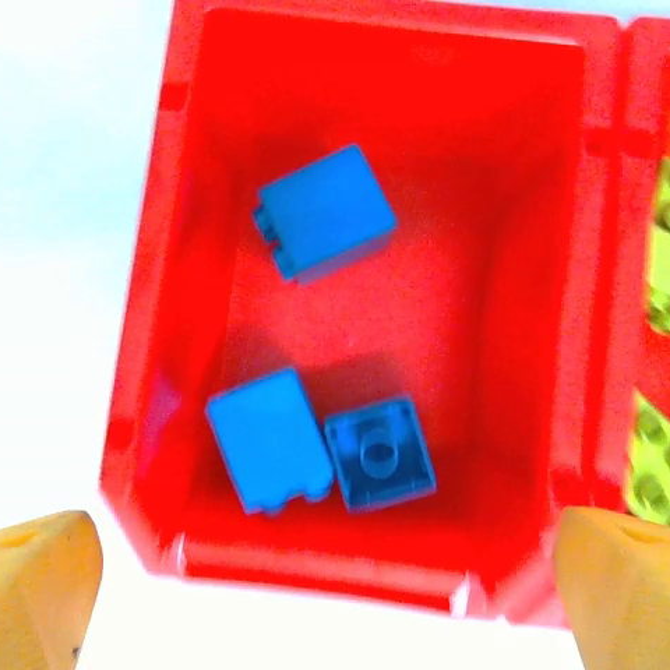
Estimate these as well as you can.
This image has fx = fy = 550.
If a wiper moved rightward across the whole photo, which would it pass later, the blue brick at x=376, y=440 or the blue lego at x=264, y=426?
the blue brick
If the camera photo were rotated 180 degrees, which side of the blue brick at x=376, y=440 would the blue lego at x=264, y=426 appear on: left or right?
right
